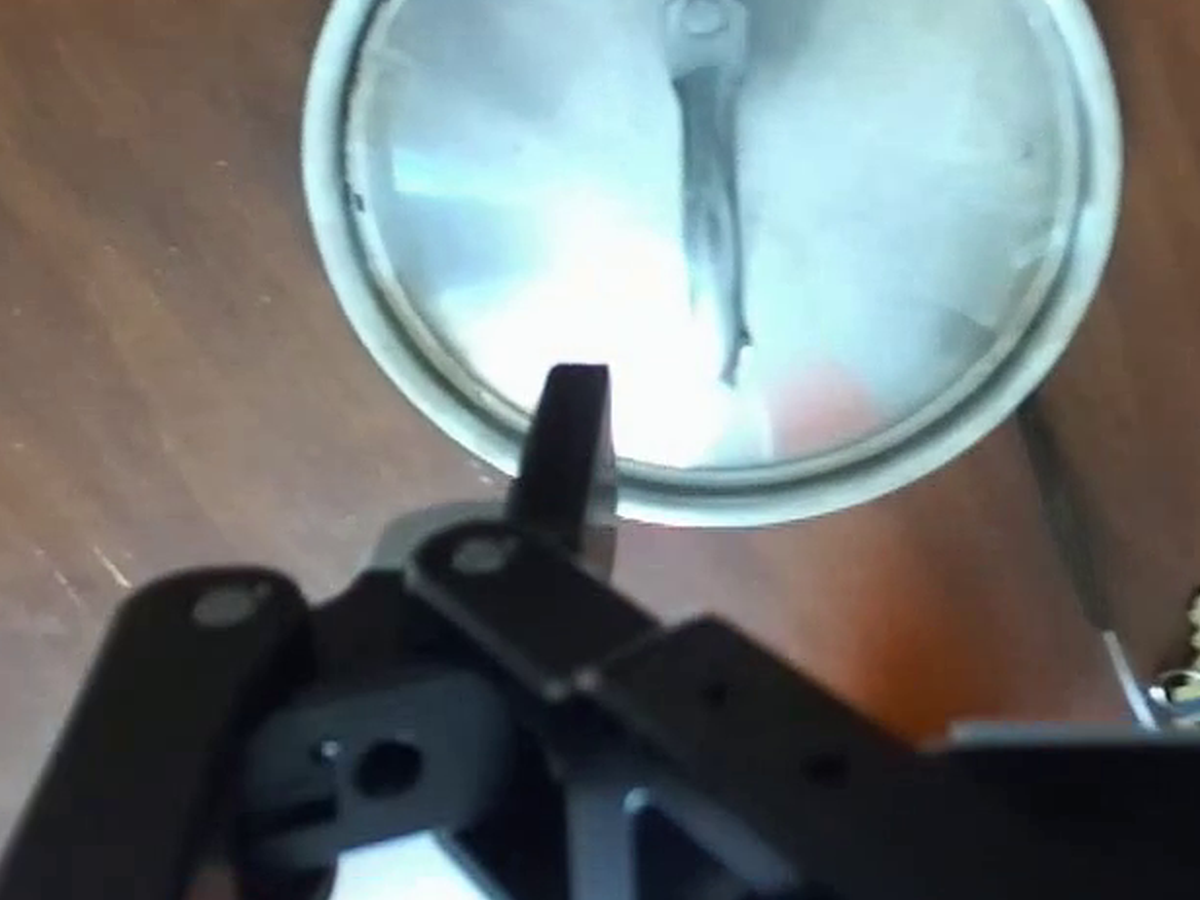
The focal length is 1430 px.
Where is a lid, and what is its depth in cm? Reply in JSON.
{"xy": [713, 113], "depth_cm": 30.7}
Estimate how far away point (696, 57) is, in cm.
31.8
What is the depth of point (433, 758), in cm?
11.6
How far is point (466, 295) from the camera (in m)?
0.36
